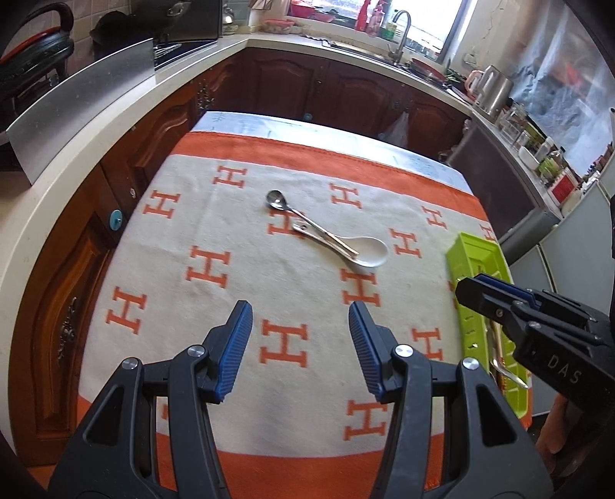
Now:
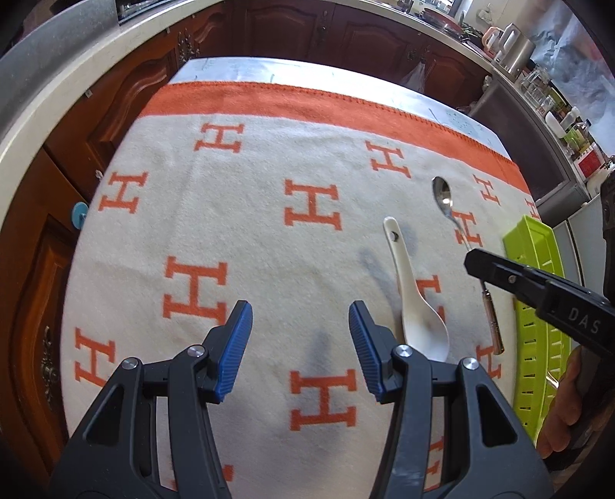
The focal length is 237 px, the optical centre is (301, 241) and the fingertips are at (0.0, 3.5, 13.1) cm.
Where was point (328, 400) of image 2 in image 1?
[287, 343]
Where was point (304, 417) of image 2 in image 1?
[269, 353]
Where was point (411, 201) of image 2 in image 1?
[358, 224]
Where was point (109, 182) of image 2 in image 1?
[151, 196]
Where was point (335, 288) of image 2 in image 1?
[296, 272]
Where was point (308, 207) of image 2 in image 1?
[283, 224]
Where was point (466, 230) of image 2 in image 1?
[406, 245]
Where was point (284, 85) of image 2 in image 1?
[276, 140]
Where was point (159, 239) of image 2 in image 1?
[187, 235]
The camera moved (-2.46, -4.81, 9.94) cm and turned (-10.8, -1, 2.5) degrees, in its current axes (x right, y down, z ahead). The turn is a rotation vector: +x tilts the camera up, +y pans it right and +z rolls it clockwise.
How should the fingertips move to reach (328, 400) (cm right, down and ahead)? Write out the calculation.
Same point in image 1: (287, 343)
Lens distortion: too large to triangulate
Depth by eye ≈ 13.1 cm
Right of the camera ≈ 1.8 cm
Down from the camera ≈ 10.7 cm
Offset = (right, down, depth) - fingertips = (1.8, 10.7, 13.1) - (0.0, 3.5, 13.1) = (1.8, 7.2, 0.0) cm
Would closing now pinch that exact spot? no
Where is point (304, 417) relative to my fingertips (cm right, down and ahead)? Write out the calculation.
Same point in image 1: (269, 353)
Lens distortion: too large to triangulate
Depth by eye ≈ 12.4 cm
Right of the camera ≈ 0.2 cm
Down from the camera ≈ 11.6 cm
Offset = (right, down, depth) - fingertips = (0.2, 11.6, 12.4) - (0.0, 3.5, 13.1) = (0.2, 8.1, -0.7) cm
Would closing now pinch that exact spot? no
